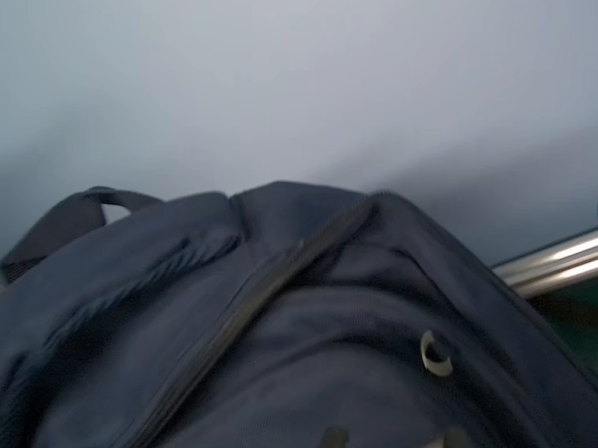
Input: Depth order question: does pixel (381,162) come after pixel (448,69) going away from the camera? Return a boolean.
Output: true
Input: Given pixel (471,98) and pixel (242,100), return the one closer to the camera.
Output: Out of pixel (471,98) and pixel (242,100), closest to the camera is pixel (471,98).
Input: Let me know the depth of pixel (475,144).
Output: The distance from the camera to pixel (475,144) is 14.8in.
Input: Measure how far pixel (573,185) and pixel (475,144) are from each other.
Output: Pixel (475,144) lies at a distance from pixel (573,185) of about 4.6in.
